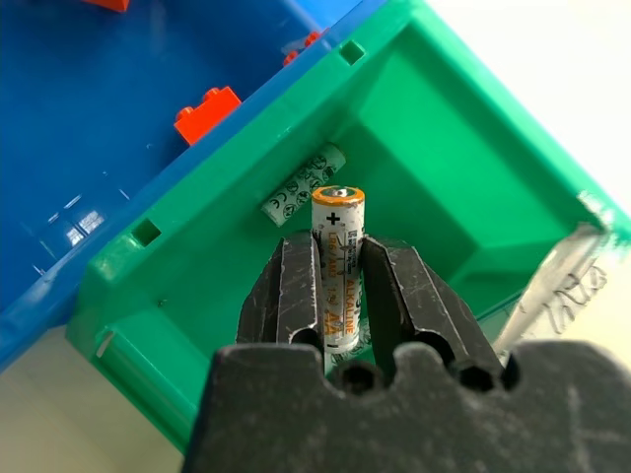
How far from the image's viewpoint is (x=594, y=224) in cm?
13.1

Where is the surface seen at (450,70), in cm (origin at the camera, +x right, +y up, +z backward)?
(4.6, 5.5, -12.8)

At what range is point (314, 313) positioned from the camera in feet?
0.217

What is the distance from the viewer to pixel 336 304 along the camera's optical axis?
0.113m

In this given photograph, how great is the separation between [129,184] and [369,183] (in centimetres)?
12.6

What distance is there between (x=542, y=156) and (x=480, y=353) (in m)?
0.094

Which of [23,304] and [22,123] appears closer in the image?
[23,304]

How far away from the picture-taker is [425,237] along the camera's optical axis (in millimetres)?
213

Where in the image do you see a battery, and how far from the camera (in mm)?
[336, 258], 107 mm

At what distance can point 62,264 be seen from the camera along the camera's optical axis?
129 mm

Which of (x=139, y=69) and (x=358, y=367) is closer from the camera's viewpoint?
(x=358, y=367)

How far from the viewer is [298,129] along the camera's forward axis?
122 mm

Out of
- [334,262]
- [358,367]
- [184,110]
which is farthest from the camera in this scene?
[184,110]

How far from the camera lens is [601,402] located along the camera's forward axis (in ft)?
0.175

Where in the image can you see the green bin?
[463,187]

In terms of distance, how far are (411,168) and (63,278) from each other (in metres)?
0.164

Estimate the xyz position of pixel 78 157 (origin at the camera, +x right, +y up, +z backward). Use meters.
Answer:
(-0.121, 0.041, -0.199)

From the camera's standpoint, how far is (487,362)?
64 millimetres

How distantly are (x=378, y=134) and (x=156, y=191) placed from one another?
4.84 inches
